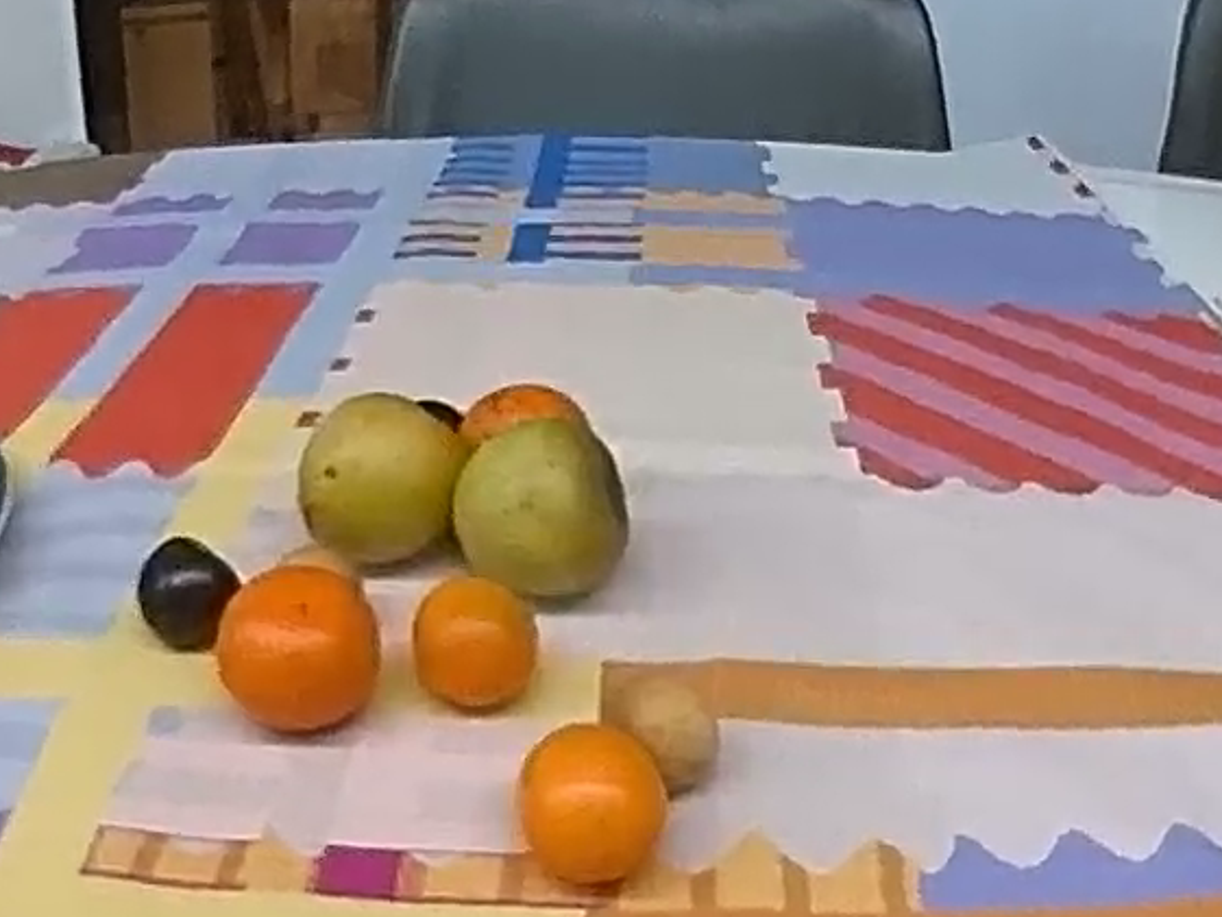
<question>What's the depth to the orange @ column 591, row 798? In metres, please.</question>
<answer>The depth is 0.275 m.</answer>
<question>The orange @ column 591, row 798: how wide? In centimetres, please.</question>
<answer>I'd estimate 3.1 cm.</answer>
